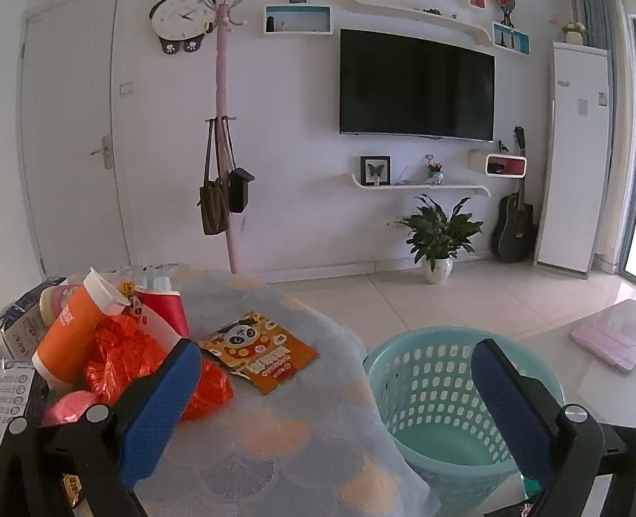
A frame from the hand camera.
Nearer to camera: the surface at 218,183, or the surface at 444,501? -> the surface at 444,501
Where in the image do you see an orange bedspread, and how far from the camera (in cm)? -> This image doesn't seem to have an orange bedspread in it.
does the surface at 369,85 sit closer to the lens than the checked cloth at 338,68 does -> This photo doesn't show any checked cloth.
